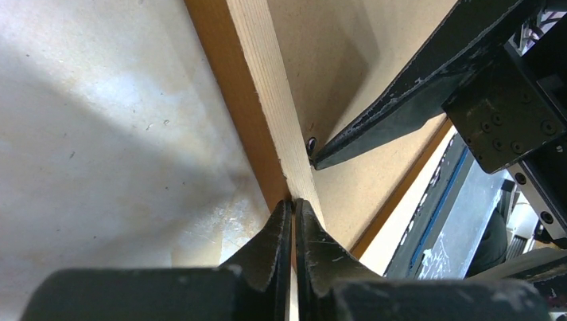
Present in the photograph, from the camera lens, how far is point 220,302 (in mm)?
32

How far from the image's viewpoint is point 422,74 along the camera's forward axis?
0.130m

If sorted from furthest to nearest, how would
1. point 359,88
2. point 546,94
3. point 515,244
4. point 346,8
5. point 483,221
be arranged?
point 515,244 > point 483,221 > point 359,88 > point 346,8 > point 546,94

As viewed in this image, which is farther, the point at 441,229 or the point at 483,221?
the point at 483,221

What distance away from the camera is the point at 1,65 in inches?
3.07

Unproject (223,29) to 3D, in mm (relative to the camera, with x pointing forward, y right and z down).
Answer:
(101, -18, -38)

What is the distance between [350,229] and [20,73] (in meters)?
0.186

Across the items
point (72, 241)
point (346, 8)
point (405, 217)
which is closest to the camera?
point (72, 241)

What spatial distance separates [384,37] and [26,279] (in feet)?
0.601

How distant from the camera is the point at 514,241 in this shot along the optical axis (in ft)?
3.296

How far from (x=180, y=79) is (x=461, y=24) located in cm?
9.9

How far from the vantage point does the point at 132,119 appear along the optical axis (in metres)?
0.104

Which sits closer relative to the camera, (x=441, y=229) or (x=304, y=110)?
(x=304, y=110)

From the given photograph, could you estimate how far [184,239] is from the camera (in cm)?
13.3

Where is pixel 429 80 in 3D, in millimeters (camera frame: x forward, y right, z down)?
(129, 55, -30)

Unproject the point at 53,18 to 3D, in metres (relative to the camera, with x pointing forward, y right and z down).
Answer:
(0.083, -0.054, -0.034)

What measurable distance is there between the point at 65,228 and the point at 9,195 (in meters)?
0.017

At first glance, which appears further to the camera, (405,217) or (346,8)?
(405,217)

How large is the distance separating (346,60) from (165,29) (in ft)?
0.290

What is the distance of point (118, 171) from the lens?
0.105 m

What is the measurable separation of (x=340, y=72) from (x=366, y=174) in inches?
3.07

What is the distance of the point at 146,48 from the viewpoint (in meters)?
0.101

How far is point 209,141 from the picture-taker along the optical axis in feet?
0.421
